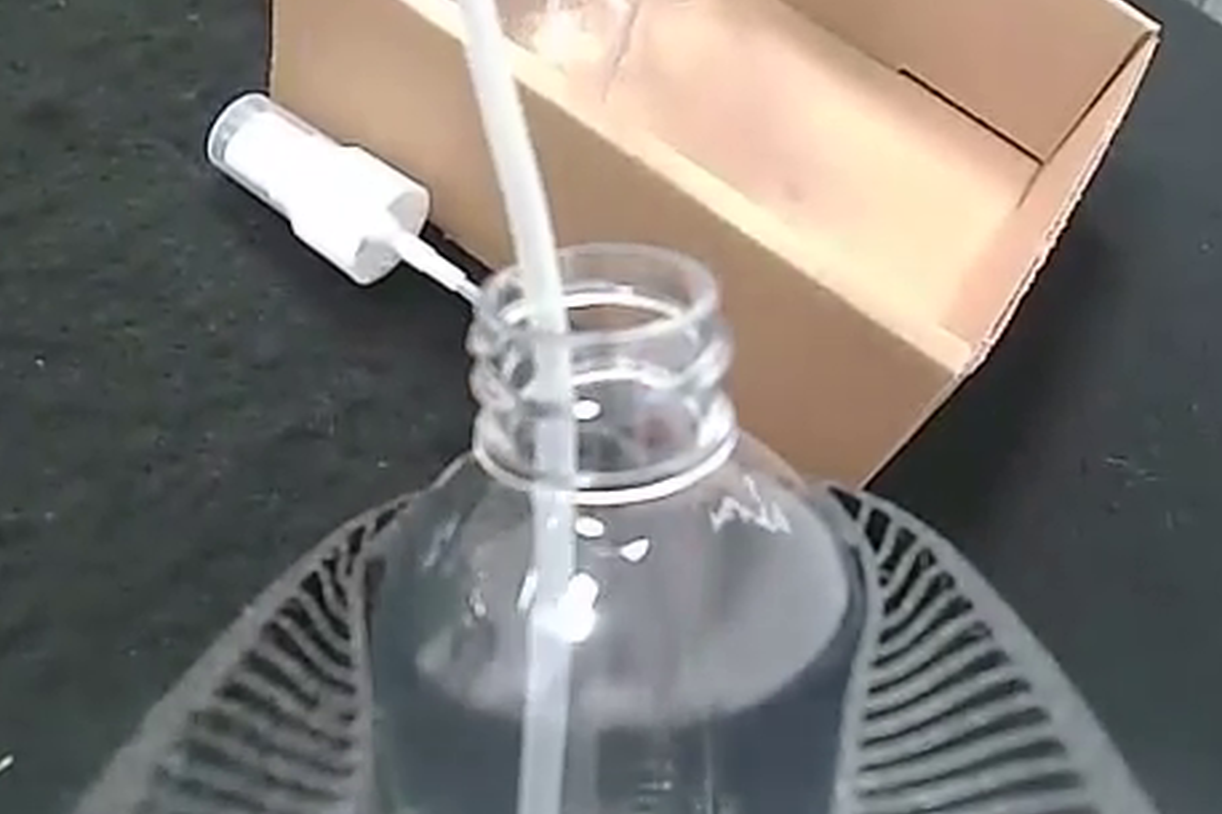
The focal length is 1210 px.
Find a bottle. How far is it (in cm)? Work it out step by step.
Location: (679, 767)
Opposite edges: (377, 603), (860, 603)
Apparent size = 860 - 377 = 483 px
Physical size ≈ 4.2 cm
Depth = focal length × physical size / apparent size = 1210 × 4.2 / 483 = 10.5 cm
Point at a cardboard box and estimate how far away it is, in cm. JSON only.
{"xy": [868, 121], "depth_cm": 31.3}
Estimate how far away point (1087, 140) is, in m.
0.281
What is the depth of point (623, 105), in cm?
28.9
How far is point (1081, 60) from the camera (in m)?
0.308
